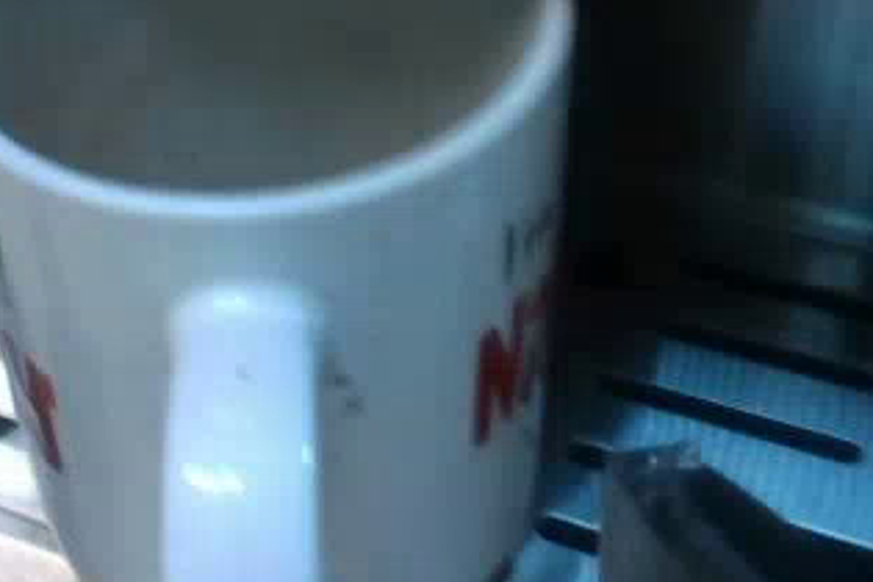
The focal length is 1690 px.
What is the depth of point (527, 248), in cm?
21.0
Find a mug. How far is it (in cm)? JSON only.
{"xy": [253, 170], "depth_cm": 26.2}
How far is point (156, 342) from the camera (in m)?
0.201
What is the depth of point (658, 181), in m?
0.314
